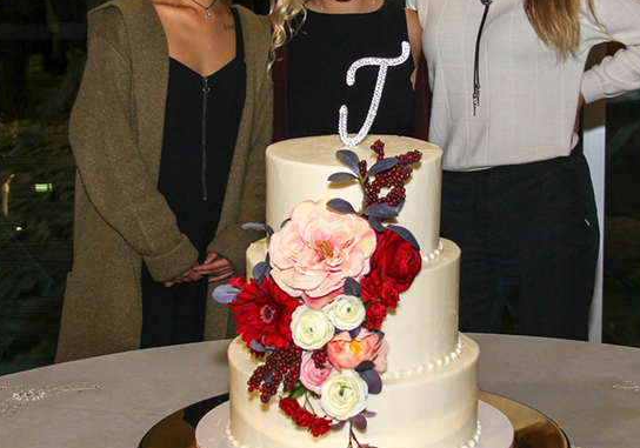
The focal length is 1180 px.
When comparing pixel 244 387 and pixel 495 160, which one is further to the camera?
pixel 495 160

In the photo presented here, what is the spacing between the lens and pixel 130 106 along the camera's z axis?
259cm

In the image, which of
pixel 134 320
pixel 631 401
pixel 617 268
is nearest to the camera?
pixel 631 401

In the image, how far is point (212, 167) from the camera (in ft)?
8.83

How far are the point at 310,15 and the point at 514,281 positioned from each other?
0.79 m

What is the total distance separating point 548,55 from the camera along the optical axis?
2691 mm

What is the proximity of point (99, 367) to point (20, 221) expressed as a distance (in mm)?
2122

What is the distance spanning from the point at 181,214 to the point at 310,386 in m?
1.40

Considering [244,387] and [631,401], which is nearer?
[244,387]

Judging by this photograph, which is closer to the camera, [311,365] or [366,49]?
[311,365]

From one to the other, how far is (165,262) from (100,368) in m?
0.54

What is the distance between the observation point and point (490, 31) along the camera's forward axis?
8.81 feet

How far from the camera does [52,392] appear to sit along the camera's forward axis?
1.96 metres

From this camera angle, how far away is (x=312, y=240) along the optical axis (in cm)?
131

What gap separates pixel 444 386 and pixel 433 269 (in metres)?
0.14

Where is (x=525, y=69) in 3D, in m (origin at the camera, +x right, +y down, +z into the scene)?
(0.47, -0.35, 2.68)

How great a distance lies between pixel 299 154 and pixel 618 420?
2.30ft

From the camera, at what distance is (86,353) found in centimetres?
268

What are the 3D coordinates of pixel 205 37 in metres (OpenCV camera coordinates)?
(-0.26, -0.43, 2.69)

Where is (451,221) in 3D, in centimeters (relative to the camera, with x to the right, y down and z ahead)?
(30, -1, 272)

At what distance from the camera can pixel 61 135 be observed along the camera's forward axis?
4.00 m

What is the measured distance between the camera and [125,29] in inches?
102

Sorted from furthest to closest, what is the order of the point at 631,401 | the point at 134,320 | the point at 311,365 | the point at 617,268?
the point at 617,268 → the point at 134,320 → the point at 631,401 → the point at 311,365
